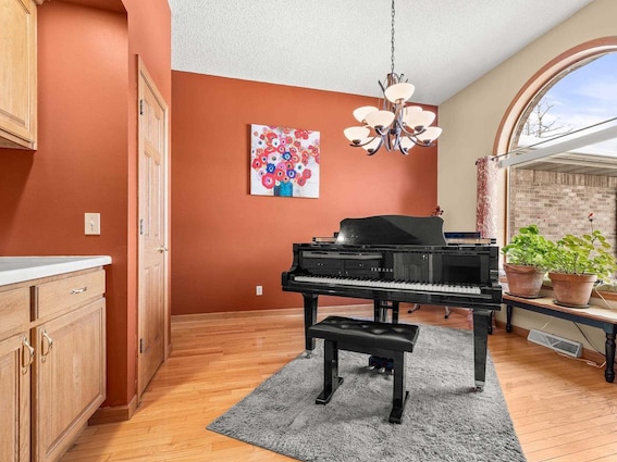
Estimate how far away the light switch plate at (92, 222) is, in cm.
170.1
